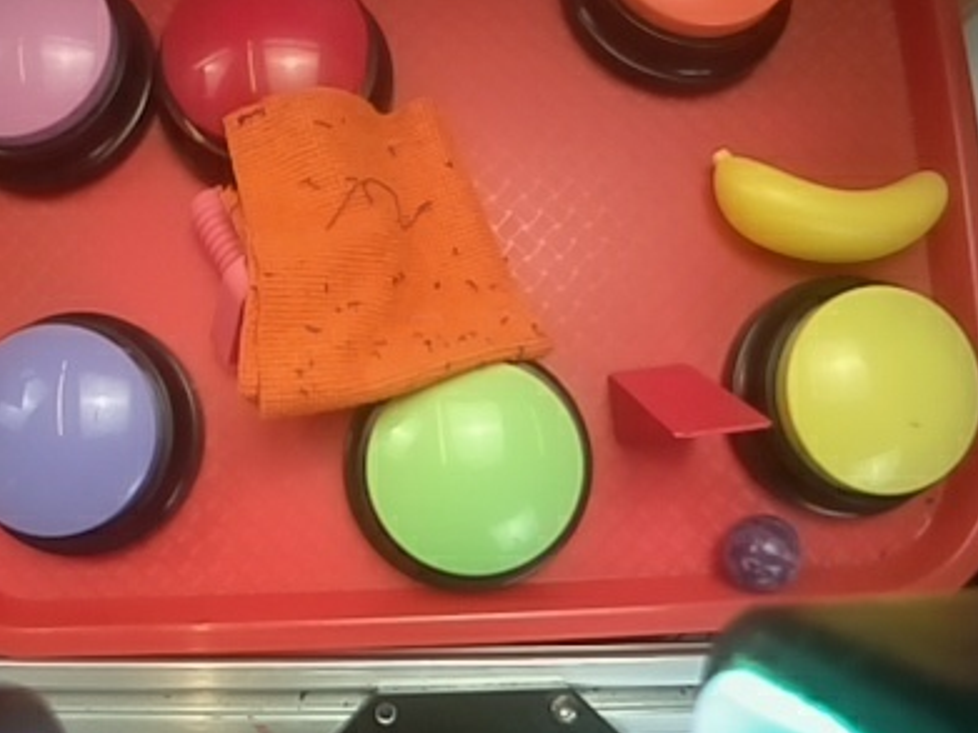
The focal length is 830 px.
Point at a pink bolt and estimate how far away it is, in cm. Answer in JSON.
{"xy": [223, 266], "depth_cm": 27.7}
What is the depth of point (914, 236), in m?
0.291
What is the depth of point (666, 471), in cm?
29.4
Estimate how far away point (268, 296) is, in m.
0.251
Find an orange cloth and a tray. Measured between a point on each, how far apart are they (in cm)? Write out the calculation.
Orange cloth: at (378, 248), depth ≈ 26.0 cm
Tray: at (463, 589), depth ≈ 27.8 cm
Difference across the image ≈ 11.4 cm
Depth difference = 27.8 - 26.0 = 1.8 cm
Distance = sqrt(difference across the image^2 + depth difference^2) = sqrt(11.4^2 + 1.8^2) = 11.5 cm
